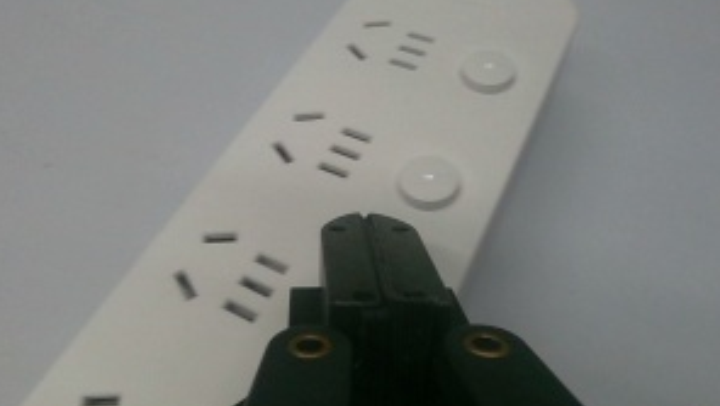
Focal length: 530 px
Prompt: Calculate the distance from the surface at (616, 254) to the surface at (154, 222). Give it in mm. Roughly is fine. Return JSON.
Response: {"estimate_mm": 135}

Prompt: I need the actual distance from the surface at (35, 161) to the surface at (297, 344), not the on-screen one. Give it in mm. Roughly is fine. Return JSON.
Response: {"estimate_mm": 149}

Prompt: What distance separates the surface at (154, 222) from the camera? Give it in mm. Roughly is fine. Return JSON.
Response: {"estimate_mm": 159}

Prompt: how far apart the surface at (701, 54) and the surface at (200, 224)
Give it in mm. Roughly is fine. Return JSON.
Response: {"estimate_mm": 187}

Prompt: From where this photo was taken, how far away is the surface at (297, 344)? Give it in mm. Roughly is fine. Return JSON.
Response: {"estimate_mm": 71}

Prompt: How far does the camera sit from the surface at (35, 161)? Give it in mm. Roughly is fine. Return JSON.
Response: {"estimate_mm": 173}

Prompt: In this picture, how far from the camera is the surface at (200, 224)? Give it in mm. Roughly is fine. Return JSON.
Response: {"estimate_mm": 122}

